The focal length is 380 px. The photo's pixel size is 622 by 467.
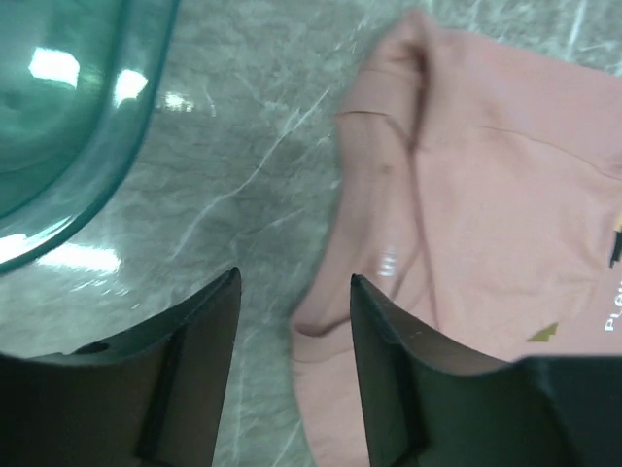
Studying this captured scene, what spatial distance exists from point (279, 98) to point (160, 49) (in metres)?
0.10

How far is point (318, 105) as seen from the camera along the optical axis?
8.59 inches

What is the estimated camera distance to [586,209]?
309 millimetres

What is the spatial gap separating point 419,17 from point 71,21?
0.595 ft

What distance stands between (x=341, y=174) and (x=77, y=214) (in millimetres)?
151

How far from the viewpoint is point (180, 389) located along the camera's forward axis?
80 mm

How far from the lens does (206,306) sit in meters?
0.10

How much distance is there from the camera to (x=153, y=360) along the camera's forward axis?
6.8cm

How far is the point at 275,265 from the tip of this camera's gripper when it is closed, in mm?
86

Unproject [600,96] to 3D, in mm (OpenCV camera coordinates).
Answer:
(221, -106, 287)

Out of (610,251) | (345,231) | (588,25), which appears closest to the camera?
(345,231)

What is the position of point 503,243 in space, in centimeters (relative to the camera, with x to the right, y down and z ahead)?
(14.8, 0.6, 28.8)

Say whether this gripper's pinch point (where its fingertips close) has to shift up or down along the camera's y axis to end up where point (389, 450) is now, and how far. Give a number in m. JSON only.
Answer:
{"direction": "down", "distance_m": 0.025}

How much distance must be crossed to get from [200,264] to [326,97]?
120 millimetres

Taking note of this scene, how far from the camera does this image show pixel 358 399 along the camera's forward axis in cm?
27.9

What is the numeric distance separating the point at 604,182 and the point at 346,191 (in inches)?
9.01

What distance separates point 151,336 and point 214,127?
5.65 inches

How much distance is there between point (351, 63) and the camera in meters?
0.22

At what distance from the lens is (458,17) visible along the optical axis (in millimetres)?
235

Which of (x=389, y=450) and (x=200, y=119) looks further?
(x=200, y=119)

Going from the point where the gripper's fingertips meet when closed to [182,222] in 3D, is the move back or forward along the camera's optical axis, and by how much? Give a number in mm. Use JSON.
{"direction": "forward", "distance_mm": 59}

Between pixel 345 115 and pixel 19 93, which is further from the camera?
pixel 345 115

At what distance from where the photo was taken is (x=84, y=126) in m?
0.18

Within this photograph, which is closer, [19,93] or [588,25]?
[19,93]

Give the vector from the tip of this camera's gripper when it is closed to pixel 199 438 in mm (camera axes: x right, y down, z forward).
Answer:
(-22, 33, -55)

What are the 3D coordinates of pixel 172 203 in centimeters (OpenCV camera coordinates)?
(-7.4, -1.7, 20.4)

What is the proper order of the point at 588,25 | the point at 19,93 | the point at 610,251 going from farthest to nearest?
the point at 610,251, the point at 588,25, the point at 19,93
